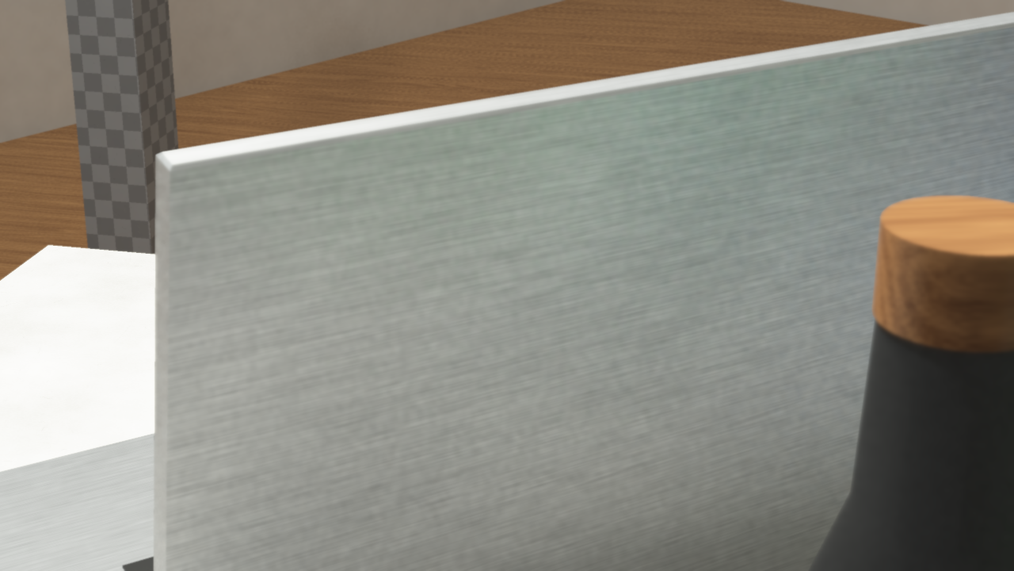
What depth would a depth sensor at the camera report for point (607, 568) in centimetres? Round it. Answer in JSON. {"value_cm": 52}
Let me know the depth of point (524, 120). Measure in centimetres. Round it. Answer in JSON. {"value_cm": 41}
Calculate the distance from point (607, 568) to point (524, 120). Measure in centimetres. Round it. Answer in JSON. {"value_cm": 17}
